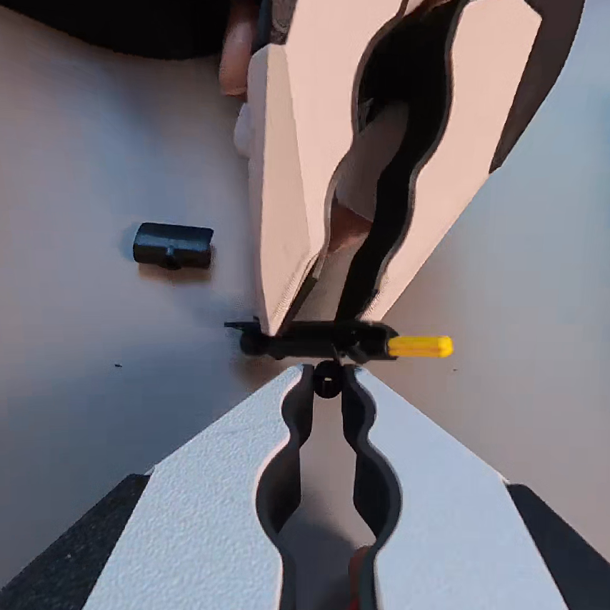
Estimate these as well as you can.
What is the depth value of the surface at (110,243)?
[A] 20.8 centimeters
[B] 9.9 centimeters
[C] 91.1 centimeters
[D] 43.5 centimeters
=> [A]
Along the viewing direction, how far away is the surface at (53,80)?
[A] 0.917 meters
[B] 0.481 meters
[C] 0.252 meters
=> [C]
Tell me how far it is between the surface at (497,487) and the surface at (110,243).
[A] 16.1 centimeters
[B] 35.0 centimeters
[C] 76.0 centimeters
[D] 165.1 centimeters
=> [A]
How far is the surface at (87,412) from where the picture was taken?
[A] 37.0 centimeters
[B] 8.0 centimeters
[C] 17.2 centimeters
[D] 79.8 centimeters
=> [C]
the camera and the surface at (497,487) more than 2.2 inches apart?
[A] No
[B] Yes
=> [B]
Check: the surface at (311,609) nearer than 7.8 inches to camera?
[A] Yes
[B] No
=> [A]
